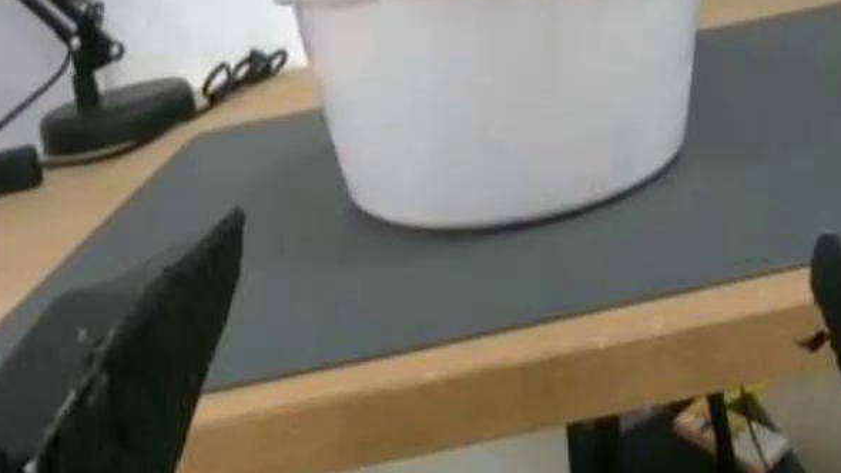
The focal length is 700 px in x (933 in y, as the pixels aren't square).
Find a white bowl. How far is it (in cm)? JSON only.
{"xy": [502, 71], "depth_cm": 29.5}
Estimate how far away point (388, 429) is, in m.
0.26
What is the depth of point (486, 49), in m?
0.29
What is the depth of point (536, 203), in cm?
32.5
